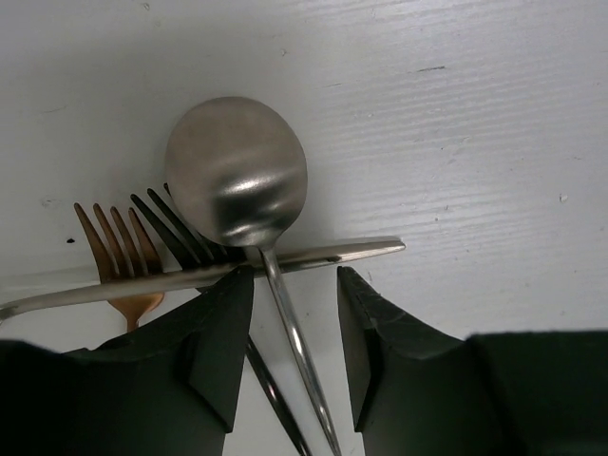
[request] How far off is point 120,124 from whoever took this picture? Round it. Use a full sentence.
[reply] The estimated depth of point 120,124 from the camera is 13 cm.
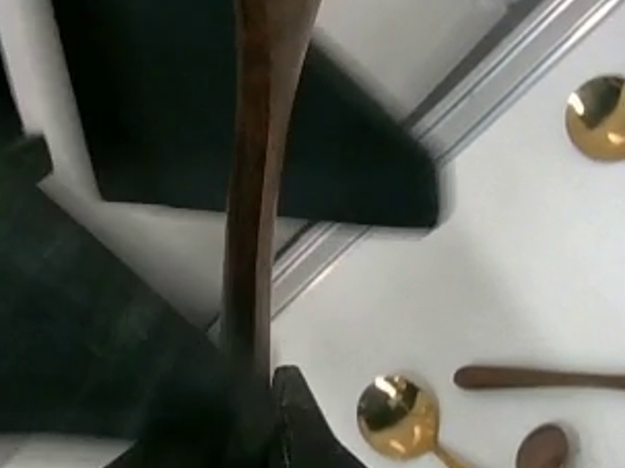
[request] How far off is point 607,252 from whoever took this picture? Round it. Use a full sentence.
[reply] The estimated depth of point 607,252 from the camera is 39 cm.
